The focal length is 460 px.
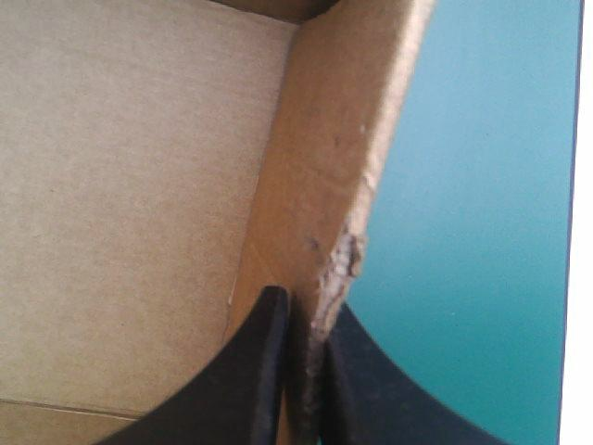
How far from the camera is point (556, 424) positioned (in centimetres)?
24.1

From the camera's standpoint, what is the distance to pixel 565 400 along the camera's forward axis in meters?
0.240

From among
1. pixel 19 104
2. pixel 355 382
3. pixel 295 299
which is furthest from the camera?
pixel 19 104

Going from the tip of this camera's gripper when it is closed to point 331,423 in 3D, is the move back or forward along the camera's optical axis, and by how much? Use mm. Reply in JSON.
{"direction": "back", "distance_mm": 38}

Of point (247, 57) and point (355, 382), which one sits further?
point (247, 57)

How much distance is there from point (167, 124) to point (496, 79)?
0.145m

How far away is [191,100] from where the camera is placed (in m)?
0.186

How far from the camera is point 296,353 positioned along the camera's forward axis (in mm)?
102

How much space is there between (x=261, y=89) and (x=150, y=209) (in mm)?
68

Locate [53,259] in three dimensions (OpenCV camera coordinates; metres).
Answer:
(-0.096, 0.023, 0.184)

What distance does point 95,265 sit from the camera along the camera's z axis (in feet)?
0.613

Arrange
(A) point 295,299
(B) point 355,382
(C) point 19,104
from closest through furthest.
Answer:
(B) point 355,382
(A) point 295,299
(C) point 19,104

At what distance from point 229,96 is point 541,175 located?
0.148 m

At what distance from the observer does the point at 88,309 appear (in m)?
0.189

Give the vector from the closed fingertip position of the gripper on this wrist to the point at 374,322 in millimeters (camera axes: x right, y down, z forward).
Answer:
(36, 25, 95)

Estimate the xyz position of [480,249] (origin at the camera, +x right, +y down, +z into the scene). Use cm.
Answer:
(8.8, 2.3, 21.8)

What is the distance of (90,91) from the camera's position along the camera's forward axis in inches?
7.09

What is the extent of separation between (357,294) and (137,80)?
0.437 ft

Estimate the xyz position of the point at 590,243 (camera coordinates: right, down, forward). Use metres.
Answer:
(0.144, 0.021, 0.225)

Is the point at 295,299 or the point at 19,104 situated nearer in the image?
the point at 295,299

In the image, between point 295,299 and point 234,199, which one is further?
point 234,199

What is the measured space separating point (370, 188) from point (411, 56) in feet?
0.093

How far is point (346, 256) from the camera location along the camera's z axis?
9.7 centimetres

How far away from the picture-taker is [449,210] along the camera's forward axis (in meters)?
0.213

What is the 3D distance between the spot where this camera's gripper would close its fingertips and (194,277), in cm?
8.3

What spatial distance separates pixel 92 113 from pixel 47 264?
0.206ft

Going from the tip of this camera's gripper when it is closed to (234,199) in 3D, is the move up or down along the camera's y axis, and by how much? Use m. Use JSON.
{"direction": "up", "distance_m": 0.033}
